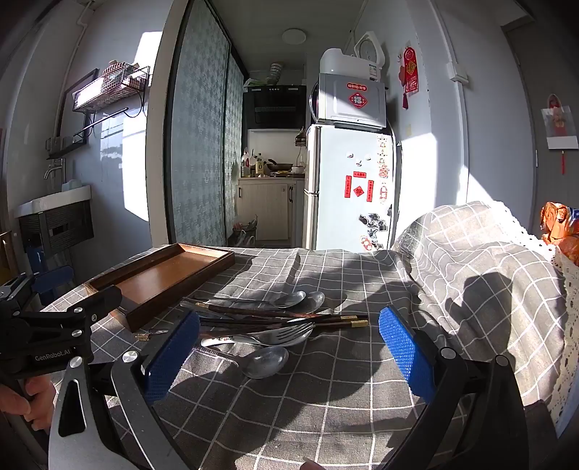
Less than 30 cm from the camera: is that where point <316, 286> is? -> No.
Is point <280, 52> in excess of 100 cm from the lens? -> Yes.
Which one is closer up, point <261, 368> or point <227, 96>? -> Point <261, 368>.
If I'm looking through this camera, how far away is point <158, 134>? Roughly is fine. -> About 73 cm.
